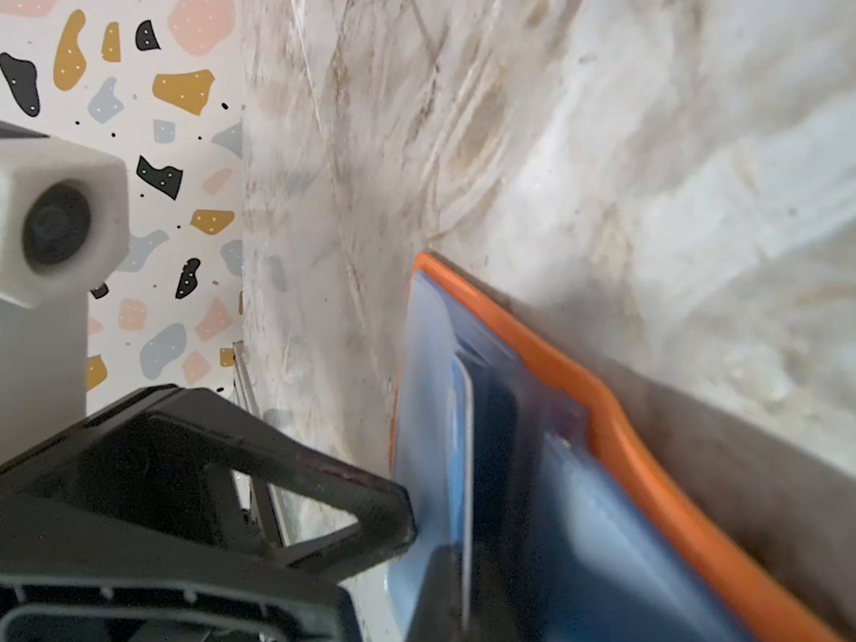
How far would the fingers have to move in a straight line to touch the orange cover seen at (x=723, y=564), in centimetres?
4.5
